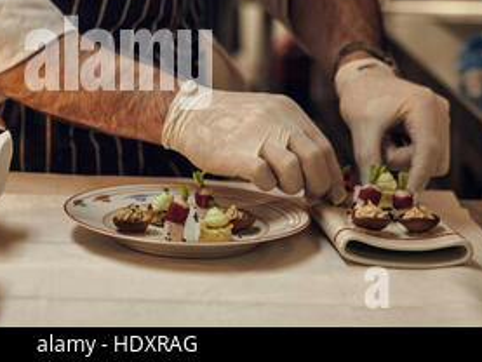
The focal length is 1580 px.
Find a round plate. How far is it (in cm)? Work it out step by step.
Location: (153, 237)
Endpoints: (65, 211), (307, 225)
Span in pixels = sqrt((307 - 65)^2 + (225 - 211)^2) = 242 px
Actual span: about 24.7 cm
Depth = focal length * actual span / span in pixels = 1580 * 24.7 / 242 = 161.3 cm
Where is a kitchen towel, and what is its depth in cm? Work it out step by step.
Location: (392, 242)
Endpoints: (317, 223), (470, 258)
Span in pixels = sqrt((470 - 317)^2 + (258 - 223)^2) = 157 px
Actual span: about 15.2 cm
Depth = focal length * actual span / span in pixels = 1580 * 15.2 / 157 = 153.0 cm
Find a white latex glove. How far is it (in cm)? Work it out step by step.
Location: (253, 140)
Endpoints: (169, 110), (340, 173)
Span in pixels = sqrt((340 - 169)^2 + (173 - 110)^2) = 182 px
Actual span: about 18.8 cm
Depth = focal length * actual span / span in pixels = 1580 * 18.8 / 182 = 163.2 cm
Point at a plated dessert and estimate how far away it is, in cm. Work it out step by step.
Location: (187, 214)
Endpoints: (113, 214), (256, 218)
Span in pixels = sqrt((256 - 113)^2 + (218 - 214)^2) = 143 px
Actual span: about 13.9 cm
Depth = focal length * actual span / span in pixels = 1580 * 13.9 / 143 = 153.6 cm
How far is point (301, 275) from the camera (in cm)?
147.6
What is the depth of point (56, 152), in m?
1.96
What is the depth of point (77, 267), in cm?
148.0
